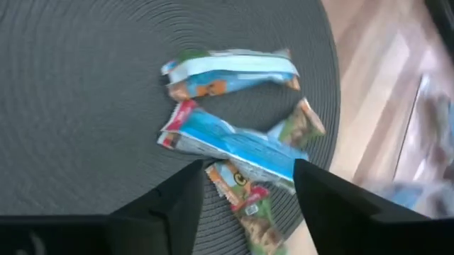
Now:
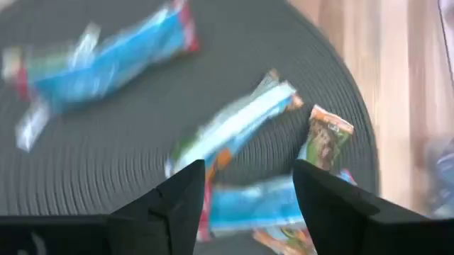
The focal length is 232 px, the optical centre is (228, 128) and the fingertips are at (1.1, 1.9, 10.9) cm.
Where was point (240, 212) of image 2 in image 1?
[212, 132]
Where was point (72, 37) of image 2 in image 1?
out of view
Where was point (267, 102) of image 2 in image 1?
[275, 64]
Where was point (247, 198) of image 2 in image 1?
[223, 126]
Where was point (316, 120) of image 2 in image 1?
[300, 108]
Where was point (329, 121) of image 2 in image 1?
[310, 115]
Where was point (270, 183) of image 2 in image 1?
[245, 129]
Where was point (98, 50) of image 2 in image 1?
out of view
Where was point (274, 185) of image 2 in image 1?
[247, 131]
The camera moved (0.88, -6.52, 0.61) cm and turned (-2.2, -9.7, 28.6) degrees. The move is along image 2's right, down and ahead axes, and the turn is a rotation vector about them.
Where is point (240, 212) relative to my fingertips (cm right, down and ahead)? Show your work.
Match in image 1: (212, 132)
Lens distortion: small
Corrected for the turn = (212, 132) rotated by (2.2, 9.7, -28.6) degrees = (251, 121)
Parallax in y = 121 - 212 = -91 px
Pixels from centre = 121 - 128 = -7 px
Depth = (focal length · move down - pixels from centre · move ahead) / parallax = (232 · (-6.52) - (-7) · 0.61) / (-91) = (-1512.64 - (-4.27)) / (-91) = -1508.37 / (-91) = 16.6 cm
Right of the camera = (x - centre x) · depth / focal length = (240 - 228) · 16.6 / 232 = 0.9 cm
Down from the camera = (y - centre y) · depth / focal length = (212 - 128) · 16.6 / 232 = 6.0 cm
From the fingertips = (right, down, depth) - fingertips = (0.9, 6.0, 16.6) - (1.1, 1.9, 10.9) = (-0.2, 4.1, 5.7) cm
Would the fingertips close on that exact spot? no
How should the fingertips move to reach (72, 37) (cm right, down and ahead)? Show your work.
Match in image 1: out of view, so can't triangulate
Depth ≈ 18.0 cm
Right of the camera ≈ -12.3 cm
Down from the camera ≈ -7.2 cm
From the fingertips = (right, down, depth) - fingertips = (-12.3, -7.2, 18.0) - (1.1, 1.9, 10.9) = (-13.4, -9.1, 7.1) cm
Would the fingertips close on that exact spot? no
